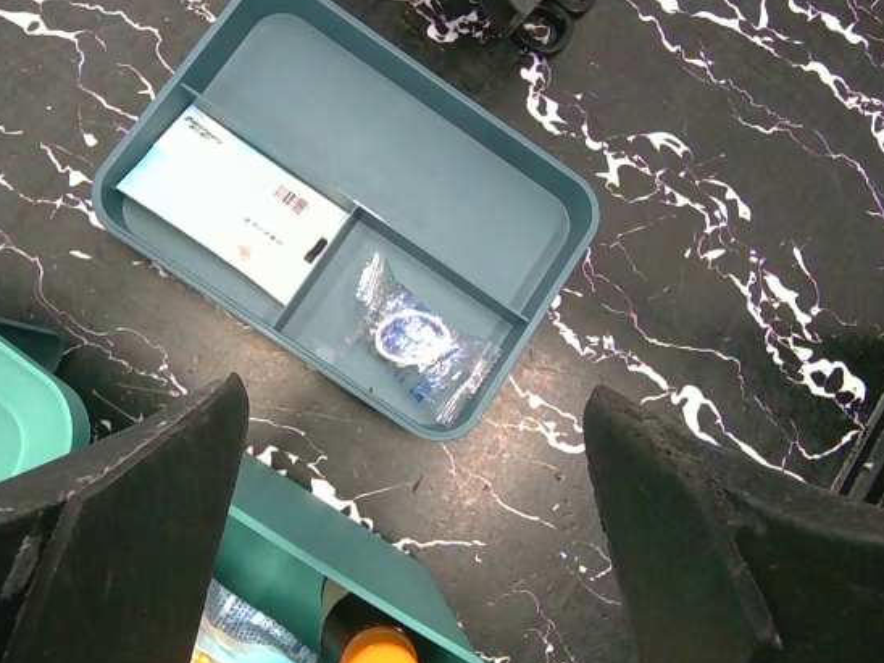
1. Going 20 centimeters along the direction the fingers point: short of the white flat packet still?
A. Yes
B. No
B
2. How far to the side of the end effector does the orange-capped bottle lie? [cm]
left: 1.1 centimeters
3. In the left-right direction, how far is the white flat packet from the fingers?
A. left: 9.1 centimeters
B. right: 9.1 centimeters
A
